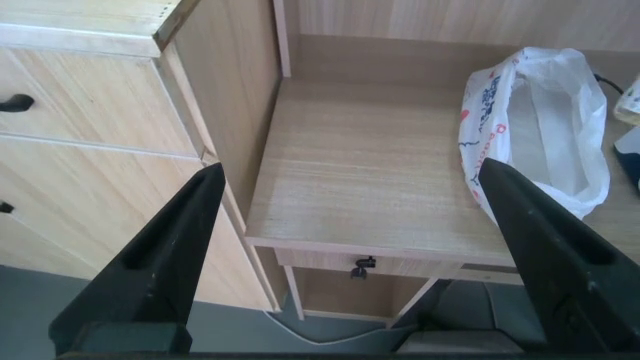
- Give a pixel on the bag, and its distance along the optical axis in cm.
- <541, 119>, 54 cm
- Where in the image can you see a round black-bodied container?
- This image doesn't seem to have a round black-bodied container in it.
